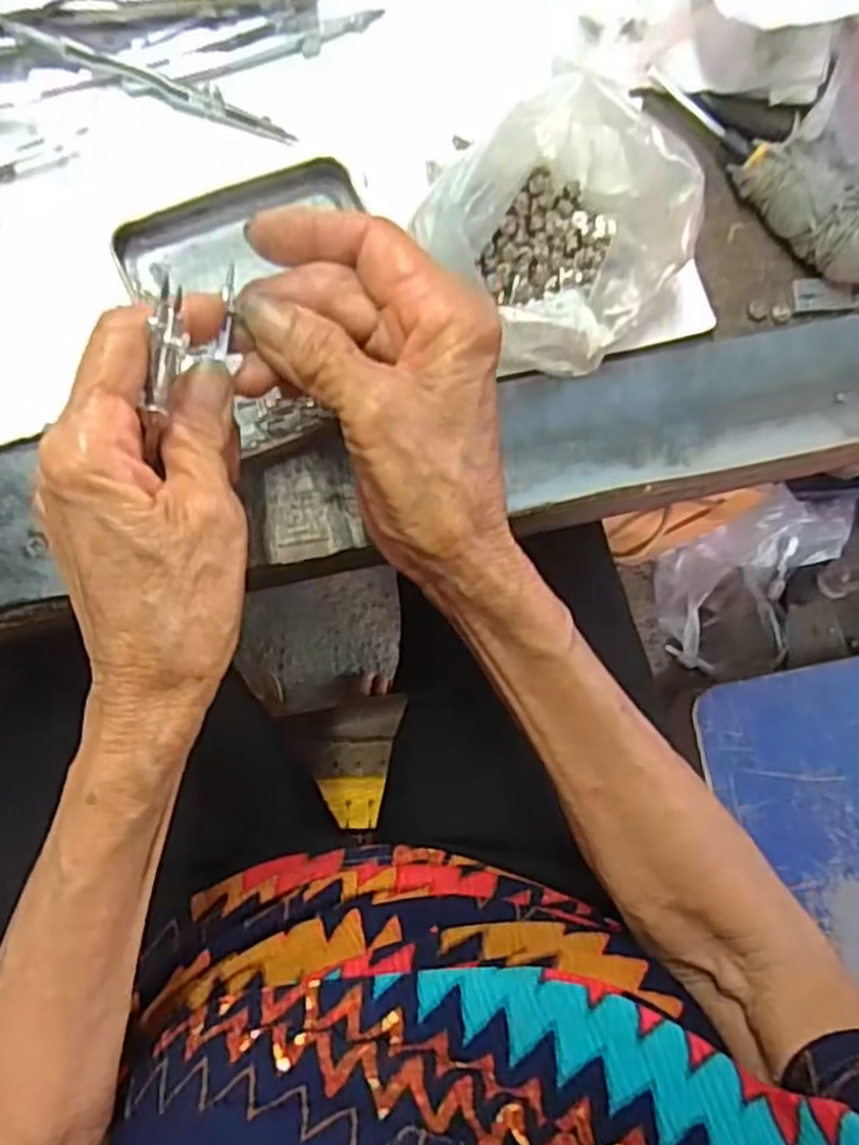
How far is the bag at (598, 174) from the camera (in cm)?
30.4
